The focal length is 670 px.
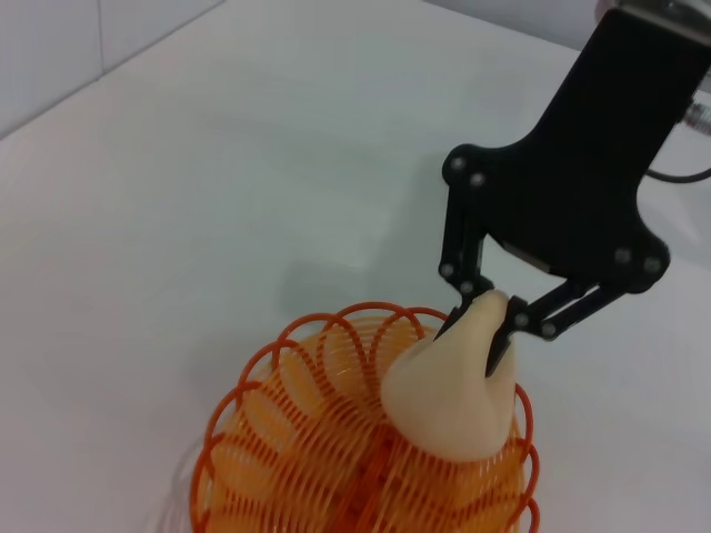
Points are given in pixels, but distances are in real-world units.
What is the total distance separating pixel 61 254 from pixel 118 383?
10.0 cm

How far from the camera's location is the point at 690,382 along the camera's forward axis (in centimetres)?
41.3

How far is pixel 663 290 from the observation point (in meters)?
0.474

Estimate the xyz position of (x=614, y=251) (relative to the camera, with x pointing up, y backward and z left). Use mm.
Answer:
(6, -216, -85)

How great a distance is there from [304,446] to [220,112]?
311mm

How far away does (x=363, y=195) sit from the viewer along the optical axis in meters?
0.488

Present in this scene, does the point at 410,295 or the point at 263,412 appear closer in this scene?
the point at 263,412

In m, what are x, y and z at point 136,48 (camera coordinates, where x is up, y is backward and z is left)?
(0.182, -0.560, 0.174)

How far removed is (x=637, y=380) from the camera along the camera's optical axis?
15.97 inches

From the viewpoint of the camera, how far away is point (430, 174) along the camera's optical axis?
524mm

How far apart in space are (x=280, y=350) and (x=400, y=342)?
2.47 inches

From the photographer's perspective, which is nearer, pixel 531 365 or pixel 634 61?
pixel 634 61

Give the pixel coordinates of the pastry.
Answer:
[457, 390]

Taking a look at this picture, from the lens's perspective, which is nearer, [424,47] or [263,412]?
[263,412]

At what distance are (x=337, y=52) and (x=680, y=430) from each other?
442 mm

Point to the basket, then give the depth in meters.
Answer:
(300, 445), 0.312 meters

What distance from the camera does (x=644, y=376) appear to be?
0.408m

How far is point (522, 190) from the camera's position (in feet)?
0.724

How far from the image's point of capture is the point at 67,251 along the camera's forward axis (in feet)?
1.295
